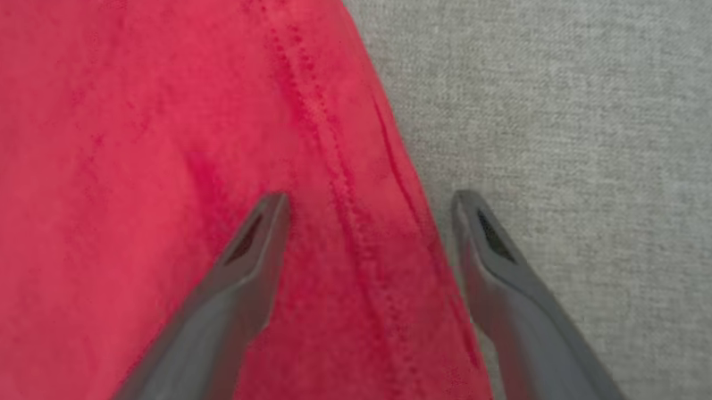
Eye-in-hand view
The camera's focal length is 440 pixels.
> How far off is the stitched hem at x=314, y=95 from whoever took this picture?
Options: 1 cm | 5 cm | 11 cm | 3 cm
11 cm
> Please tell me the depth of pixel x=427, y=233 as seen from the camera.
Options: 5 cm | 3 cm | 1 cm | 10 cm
10 cm
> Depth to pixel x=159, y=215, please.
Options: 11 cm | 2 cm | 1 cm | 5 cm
11 cm
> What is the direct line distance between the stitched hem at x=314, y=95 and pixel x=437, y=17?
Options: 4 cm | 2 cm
4 cm
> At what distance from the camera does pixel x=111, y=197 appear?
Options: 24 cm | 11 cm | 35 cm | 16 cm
11 cm
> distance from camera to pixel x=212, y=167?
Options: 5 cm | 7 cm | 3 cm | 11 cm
11 cm
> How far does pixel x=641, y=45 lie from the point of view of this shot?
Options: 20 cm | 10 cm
10 cm
